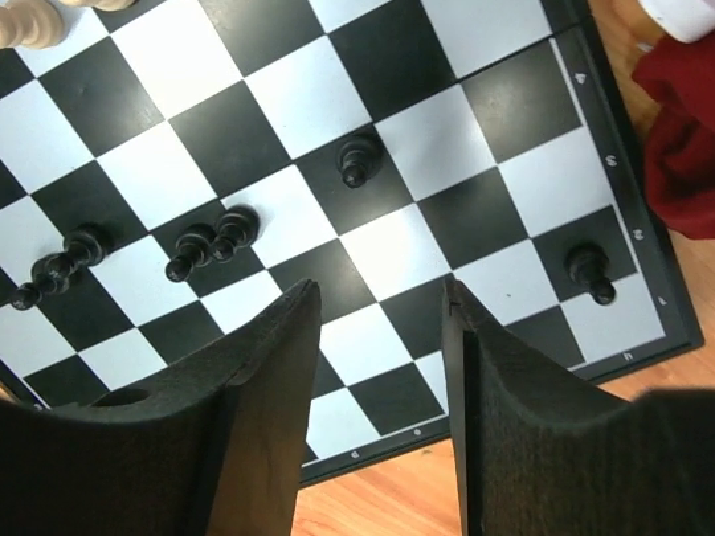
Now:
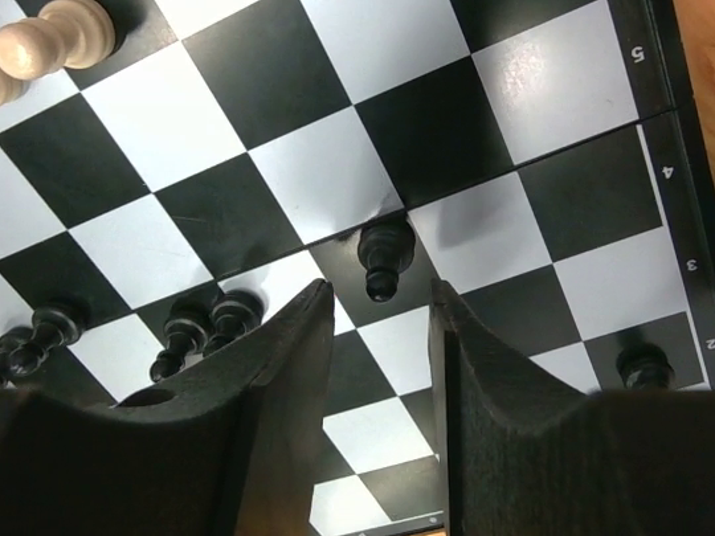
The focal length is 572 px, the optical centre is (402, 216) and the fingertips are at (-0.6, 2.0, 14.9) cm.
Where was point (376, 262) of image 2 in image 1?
[350, 164]
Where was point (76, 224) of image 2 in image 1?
[102, 153]
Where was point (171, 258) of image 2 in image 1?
[182, 181]
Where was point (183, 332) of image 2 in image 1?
[192, 243]
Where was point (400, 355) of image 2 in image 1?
[377, 259]
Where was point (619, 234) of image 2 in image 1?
[548, 136]
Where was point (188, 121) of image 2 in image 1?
[197, 56]
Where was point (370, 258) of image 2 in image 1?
[345, 165]
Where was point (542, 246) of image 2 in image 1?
[486, 149]
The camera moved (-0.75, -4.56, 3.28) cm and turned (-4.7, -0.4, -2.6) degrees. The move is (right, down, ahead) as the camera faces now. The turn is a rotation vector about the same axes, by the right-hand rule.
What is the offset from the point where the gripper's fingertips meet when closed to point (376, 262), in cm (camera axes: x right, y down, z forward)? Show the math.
Match in image 1: (350, 164)
Lens distortion: small
Without the rotation = (350, 164) rotated by (4.7, 0.4, 2.6) degrees = (357, 114)
Parallax in y = 114 - 262 = -148 px
Pixels from centre = 114 - 216 = -102 px
Depth = (focal length * move down - pixels from centre * move ahead) / parallax = (572 * (-4.56) - (-102) * 3.28) / (-148) = (-2608.32 - (-334.56)) / (-148) = -2273.76 / (-148) = 15.4 cm
Right of the camera = (x - centre x) * depth / focal length = (376 - 402) * 15.4 / 572 = -0.7 cm
Down from the camera = (y - centre y) * depth / focal length = (262 - 216) * 15.4 / 572 = 1.2 cm
From the fingertips = (right, down, depth) - fingertips = (-0.7, 1.2, 15.4) - (-0.6, 2.0, 14.9) = (-0.1, -0.8, 0.5) cm
If I closed now, would that point be between the fingertips? maybe
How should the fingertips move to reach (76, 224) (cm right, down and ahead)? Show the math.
Match in image 1: (102, 153)
Lens distortion: small
Without the rotation = (102, 153) rotated by (4.7, 0.4, 2.6) degrees = (107, 92)
Parallax in y = 92 - 224 = -132 px
Pixels from centre = 92 - 216 = -124 px
Depth = (focal length * move down - pixels from centre * move ahead) / parallax = (572 * (-4.56) - (-124) * 3.28) / (-132) = (-2608.32 - (-406.72)) / (-132) = -2201.6 / (-132) = 16.7 cm
Right of the camera = (x - centre x) * depth / focal length = (76 - 402) * 16.7 / 572 = -9.5 cm
Down from the camera = (y - centre y) * depth / focal length = (224 - 216) * 16.7 / 572 = 0.2 cm
From the fingertips = (right, down, depth) - fingertips = (-9.5, 0.2, 16.7) - (-0.6, 2.0, 14.9) = (-8.9, -1.8, 1.8) cm
If I closed now, would that point be between the fingertips? no
